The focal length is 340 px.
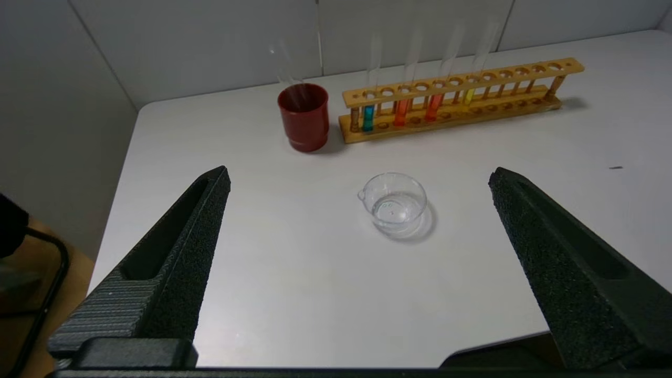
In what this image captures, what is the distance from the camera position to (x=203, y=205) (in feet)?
0.325

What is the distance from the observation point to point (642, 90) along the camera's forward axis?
61.1cm

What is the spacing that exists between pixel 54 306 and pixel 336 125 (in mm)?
1290

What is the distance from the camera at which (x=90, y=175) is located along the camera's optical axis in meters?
0.865

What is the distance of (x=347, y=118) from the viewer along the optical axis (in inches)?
23.59

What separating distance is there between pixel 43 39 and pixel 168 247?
0.745m

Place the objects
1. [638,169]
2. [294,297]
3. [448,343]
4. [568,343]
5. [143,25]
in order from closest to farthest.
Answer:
[568,343] → [448,343] → [294,297] → [638,169] → [143,25]

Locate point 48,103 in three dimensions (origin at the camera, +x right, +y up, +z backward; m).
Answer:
(-0.588, 0.172, -0.692)

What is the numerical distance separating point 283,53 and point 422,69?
29.1 centimetres

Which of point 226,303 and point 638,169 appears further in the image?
point 638,169

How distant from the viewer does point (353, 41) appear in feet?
2.241

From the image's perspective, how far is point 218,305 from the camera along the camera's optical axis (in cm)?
41.5

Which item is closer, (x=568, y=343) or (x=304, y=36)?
(x=568, y=343)

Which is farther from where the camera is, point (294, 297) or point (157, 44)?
point (157, 44)

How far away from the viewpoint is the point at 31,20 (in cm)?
56.7

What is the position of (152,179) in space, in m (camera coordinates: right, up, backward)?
(-0.295, 0.012, -0.551)

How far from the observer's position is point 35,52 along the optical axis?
2.001 ft

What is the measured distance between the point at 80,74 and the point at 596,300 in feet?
2.745

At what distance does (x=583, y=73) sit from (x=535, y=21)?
152mm

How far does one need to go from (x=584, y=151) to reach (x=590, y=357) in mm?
581

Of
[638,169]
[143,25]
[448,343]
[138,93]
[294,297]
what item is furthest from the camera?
[138,93]

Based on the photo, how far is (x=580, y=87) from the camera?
0.625 m

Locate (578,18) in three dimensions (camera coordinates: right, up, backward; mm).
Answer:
(527, 360, -717)
